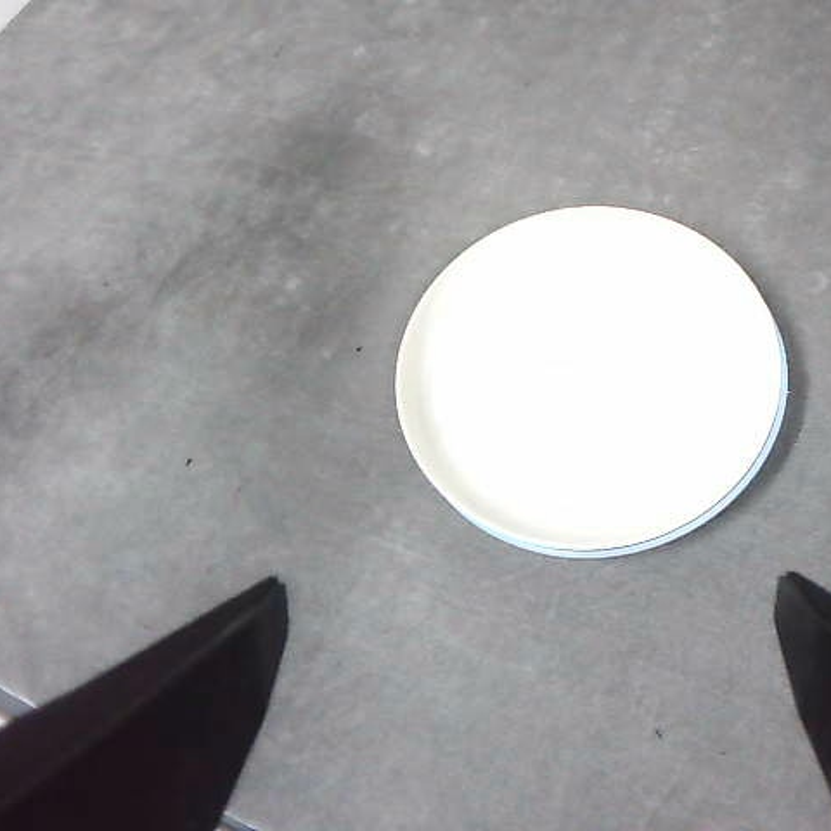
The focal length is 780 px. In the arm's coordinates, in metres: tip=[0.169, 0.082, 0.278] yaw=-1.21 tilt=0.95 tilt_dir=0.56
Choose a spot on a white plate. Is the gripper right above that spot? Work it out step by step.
White plate: pixel (587, 373)
Spot straight below the gripper: (687, 792)
Offset right in the image ~ -0.033 m
Offset up in the image ~ 0.212 m
Image right, in the arm's axes = (cos(yaw), sin(yaw)) = (cos(-1.21), sin(-1.21)) = (0.353, -0.936)
Image up, in the arm's axes = (-sin(yaw), cos(yaw)) = (0.936, 0.353)
Move = offset right * image right + offset up * image up = -0.033 * (0.353, -0.936) + 0.212 * (0.936, 0.353) = (0.187, 0.106) m
Goal = tip + move = (0.169, 0.082) + (0.187, 0.106) = (0.356, 0.188) m
Length of the move = sqrt(0.187**2 + 0.106**2) = 0.215 m
Lined up (within 0.02 m)? 0.215 >= 0.02, so no
